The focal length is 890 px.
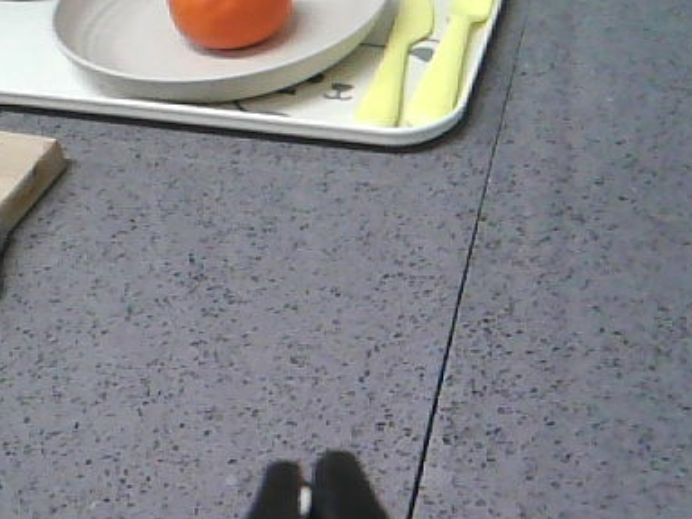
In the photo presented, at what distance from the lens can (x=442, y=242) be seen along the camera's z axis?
39.4cm

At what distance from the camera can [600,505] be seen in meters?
0.29

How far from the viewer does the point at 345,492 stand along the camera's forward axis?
0.10 meters

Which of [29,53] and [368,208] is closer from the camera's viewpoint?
[368,208]

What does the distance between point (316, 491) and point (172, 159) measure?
37.2 cm

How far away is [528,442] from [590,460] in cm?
2.1

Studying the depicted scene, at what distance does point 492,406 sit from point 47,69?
34.8cm

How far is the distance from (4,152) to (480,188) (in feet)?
0.77

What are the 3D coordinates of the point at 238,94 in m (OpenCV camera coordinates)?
(-0.057, -0.087, 0.471)

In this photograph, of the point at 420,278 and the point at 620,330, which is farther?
the point at 420,278

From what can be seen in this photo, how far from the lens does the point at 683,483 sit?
0.30 meters

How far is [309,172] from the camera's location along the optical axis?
439 mm

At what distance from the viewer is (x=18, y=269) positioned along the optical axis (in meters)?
0.40

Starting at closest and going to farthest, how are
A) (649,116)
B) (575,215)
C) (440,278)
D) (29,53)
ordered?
(440,278) → (575,215) → (649,116) → (29,53)

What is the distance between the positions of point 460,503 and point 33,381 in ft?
0.56

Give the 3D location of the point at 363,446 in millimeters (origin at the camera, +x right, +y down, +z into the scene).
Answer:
(6, 66, 315)

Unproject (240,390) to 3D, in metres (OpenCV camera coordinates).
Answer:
(-0.040, 0.050, 0.337)

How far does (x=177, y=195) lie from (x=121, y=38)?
0.548 feet

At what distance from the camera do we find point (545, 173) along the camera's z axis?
42.6cm

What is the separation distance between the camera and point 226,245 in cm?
40.0

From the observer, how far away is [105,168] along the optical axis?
1.480 feet

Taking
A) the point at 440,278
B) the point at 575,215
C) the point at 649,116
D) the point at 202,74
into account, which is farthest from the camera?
the point at 202,74

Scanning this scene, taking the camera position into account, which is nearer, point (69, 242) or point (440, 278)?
point (440, 278)
